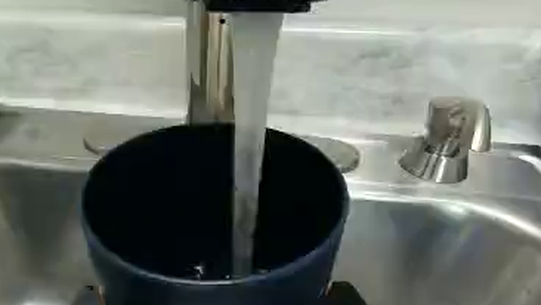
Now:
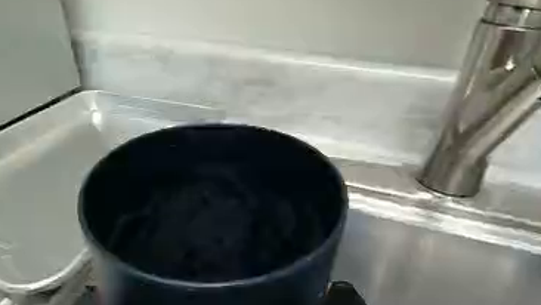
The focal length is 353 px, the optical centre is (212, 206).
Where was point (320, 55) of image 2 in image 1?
[91, 13]
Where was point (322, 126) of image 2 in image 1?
[117, 93]
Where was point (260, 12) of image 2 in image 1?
out of view
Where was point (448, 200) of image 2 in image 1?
hidden
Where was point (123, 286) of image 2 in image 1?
on the gripper
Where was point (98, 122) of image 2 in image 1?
out of view
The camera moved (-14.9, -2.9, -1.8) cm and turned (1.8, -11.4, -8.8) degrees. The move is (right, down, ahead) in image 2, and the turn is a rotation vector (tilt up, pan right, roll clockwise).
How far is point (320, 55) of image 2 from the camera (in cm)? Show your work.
Match in image 1: (91, 13)
Lens distortion: small
With the camera's turn undone = (91, 13) rotated by (-1.8, 11.4, 8.8) degrees = (194, 24)
Parallax in x = 194 - 320 = -126 px
Pixels from centre = 194 - 212 = -18 px
Depth = (focal length * move right - pixels from centre * move ahead) / parallax = (353 * (-14.9) - (-18) * (-1.8)) / (-126) = (-5259.7 - 32.4) / (-126) = -5292.1 / (-126) = 42.0 cm
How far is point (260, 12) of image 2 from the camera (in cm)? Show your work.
Match in image 1: out of view, so can't triangulate
Depth: about 42.5 cm
